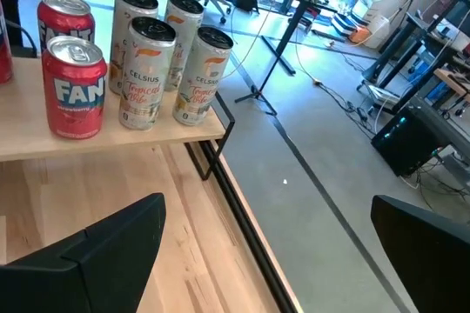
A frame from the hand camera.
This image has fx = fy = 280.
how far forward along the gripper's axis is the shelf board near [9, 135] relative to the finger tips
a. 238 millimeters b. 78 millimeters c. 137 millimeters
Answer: a.
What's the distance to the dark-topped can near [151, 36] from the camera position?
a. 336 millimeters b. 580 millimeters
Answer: a.
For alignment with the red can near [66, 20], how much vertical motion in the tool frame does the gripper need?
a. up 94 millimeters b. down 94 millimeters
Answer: a.
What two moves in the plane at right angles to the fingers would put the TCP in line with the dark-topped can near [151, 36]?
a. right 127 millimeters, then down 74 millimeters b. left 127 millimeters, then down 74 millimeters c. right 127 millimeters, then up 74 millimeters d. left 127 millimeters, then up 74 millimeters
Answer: d.
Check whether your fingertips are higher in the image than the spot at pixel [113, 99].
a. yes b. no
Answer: b.
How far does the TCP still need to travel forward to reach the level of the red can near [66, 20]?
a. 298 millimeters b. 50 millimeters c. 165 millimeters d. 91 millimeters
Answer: a.
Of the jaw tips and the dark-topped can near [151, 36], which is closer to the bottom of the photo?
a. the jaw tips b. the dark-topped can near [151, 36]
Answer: a.
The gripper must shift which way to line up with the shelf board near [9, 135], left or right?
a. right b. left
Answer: b.
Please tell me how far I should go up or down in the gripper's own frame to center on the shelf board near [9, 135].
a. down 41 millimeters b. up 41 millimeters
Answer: a.
